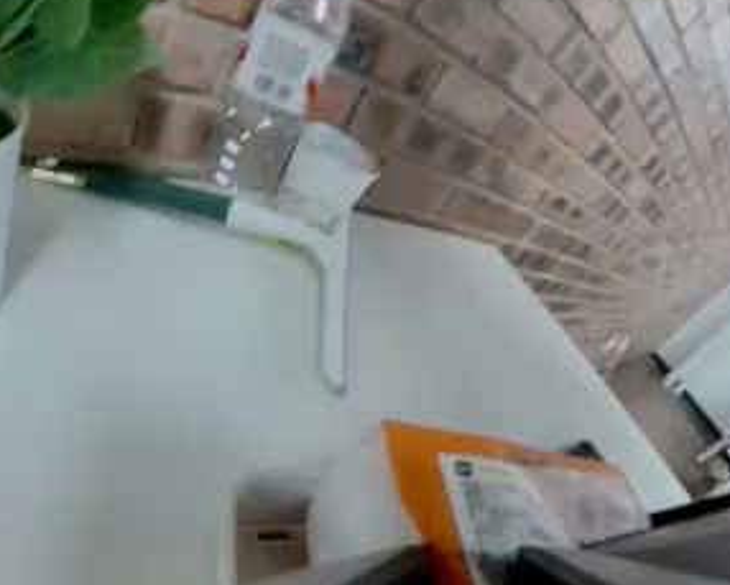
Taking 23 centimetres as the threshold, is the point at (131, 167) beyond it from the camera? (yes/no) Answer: Yes.
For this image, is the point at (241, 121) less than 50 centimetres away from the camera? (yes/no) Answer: Yes.
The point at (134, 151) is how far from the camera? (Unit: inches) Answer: About 11.3 inches.
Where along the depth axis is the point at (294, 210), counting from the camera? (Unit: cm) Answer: About 31.2 centimetres.
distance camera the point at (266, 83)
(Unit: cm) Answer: About 24.7 centimetres.
